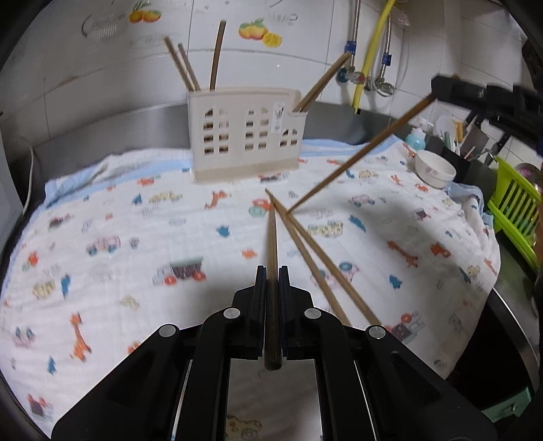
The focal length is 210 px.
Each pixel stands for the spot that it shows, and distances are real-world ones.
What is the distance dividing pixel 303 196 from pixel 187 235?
0.172 meters

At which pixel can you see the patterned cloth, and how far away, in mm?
(136, 244), 198 mm

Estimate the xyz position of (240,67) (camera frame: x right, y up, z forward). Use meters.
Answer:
(-0.068, 0.312, 0.344)

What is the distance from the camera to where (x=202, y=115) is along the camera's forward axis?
245mm

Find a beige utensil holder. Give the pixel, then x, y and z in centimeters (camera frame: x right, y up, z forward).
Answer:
[247, 134], at (-3.9, 12.6, 29.1)

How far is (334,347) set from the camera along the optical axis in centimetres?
5.9

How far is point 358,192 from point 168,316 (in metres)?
0.328

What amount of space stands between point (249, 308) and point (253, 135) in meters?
0.268

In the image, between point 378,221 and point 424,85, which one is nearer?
point 378,221

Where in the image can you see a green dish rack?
(516, 210)

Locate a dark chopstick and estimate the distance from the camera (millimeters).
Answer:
(272, 237), 225 millimeters

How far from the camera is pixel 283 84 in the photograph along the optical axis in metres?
0.408

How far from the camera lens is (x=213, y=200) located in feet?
0.905

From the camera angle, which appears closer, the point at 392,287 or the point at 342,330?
the point at 342,330

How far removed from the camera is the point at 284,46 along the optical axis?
34.4 centimetres

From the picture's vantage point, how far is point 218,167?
0.306m

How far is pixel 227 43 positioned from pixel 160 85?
0.508 feet

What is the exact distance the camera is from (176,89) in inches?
12.51

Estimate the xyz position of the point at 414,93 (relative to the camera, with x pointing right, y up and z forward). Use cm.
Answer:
(46.3, 41.5, 47.5)

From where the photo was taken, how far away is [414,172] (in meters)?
0.460

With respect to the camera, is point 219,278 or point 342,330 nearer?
point 342,330
